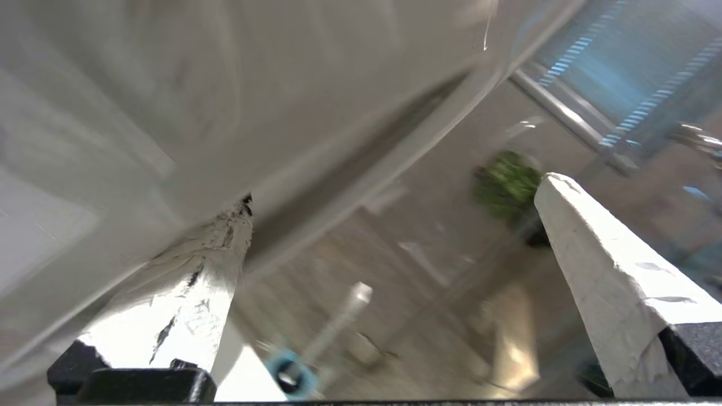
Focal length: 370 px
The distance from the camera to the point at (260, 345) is 91 cm.
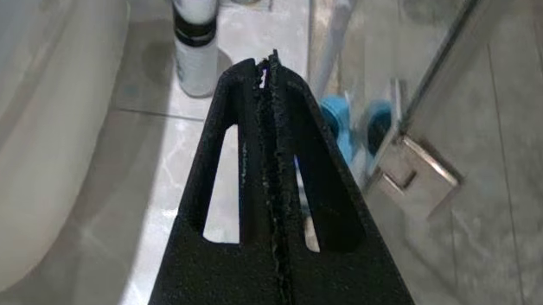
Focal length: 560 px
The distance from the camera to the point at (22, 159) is 63 cm.
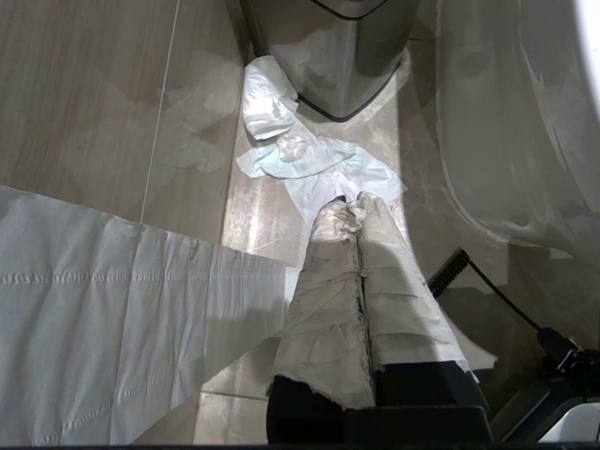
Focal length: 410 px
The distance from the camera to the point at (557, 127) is 29 cm.
